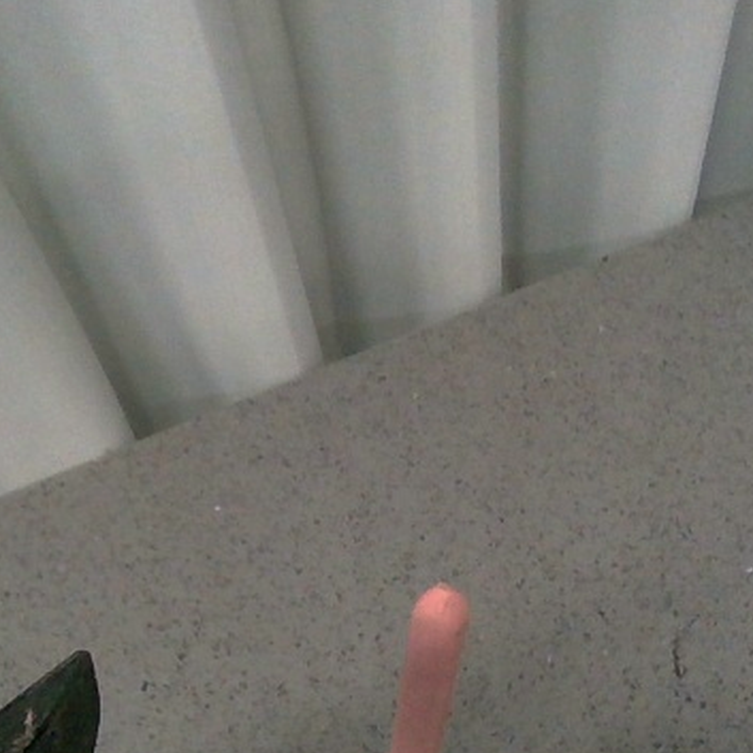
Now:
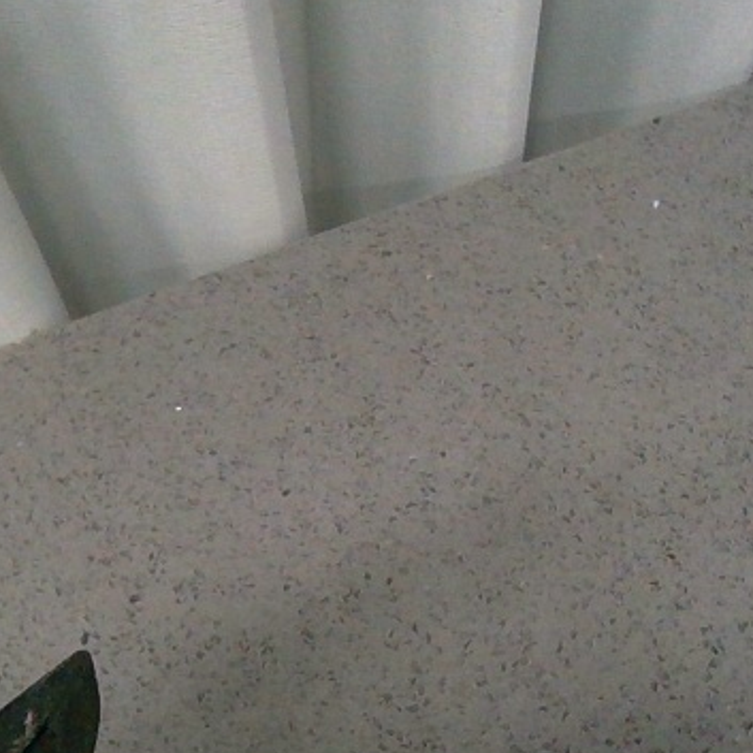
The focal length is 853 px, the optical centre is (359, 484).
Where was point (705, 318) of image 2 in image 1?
[637, 421]
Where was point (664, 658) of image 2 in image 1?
[592, 694]
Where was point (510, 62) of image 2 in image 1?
[476, 224]
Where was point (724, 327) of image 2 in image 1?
[652, 427]
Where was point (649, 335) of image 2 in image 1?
[591, 437]
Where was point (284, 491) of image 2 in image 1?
[298, 570]
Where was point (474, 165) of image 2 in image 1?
[456, 301]
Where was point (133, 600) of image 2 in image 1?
[181, 657]
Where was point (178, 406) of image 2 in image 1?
[217, 506]
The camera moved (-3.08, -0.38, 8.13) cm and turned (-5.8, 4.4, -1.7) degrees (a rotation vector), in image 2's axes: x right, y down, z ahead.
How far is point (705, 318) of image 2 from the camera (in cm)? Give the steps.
Same point in image 1: (637, 421)
Lens distortion: small
With the camera's turn undone = (637, 421) rotated by (5.8, -4.4, 1.7) degrees = (572, 343)
Shift in x = 572 - 705 = -133 px
Pixels from centre = 572 - 359 = 213 px
Depth = (focal length × move right - pixels from centre × move ahead) / shift = (853 × (-3.08) - 213 × 8.13) / (-133) = (-2627.24 - 1731.69) / (-133) = -4358.93 / (-133) = 32.8 cm
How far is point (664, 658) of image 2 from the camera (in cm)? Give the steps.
Same point in image 1: (592, 694)
Lens distortion: small
With the camera's turn undone = (592, 694) rotated by (5.8, -4.4, 1.7) degrees = (514, 607)
Shift in x = 514 - 664 = -150 px
Pixels from centre = 514 - 359 = 155 px
Depth = (focal length × move right - pixels from centre × move ahead) / shift = (853 × (-3.08) - 155 × 8.13) / (-150) = (-2627.24 - 1260.15) / (-150) = -3887.39 / (-150) = 25.9 cm
